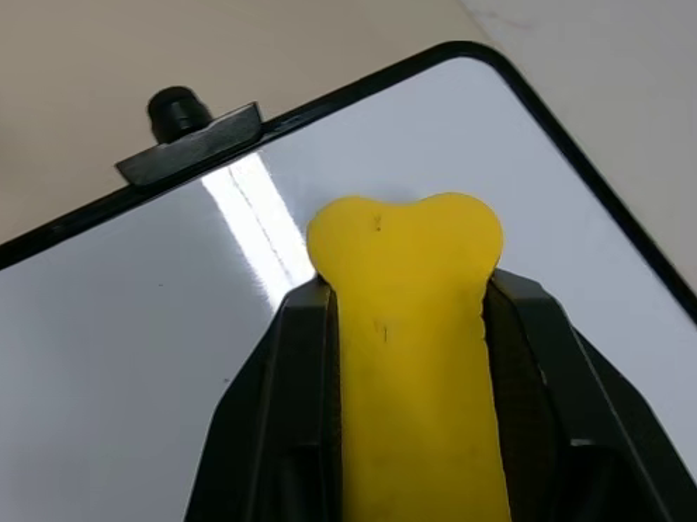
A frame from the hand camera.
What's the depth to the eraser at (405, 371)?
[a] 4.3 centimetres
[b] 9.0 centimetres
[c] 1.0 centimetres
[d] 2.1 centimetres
b
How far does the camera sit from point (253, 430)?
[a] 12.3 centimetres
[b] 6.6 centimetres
b
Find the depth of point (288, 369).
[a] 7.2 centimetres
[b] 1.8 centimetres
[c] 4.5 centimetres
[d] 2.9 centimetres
a
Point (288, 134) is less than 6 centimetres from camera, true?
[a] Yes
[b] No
b
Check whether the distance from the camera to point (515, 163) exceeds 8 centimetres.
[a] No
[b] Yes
b
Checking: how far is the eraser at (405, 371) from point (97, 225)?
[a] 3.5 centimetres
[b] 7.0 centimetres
b
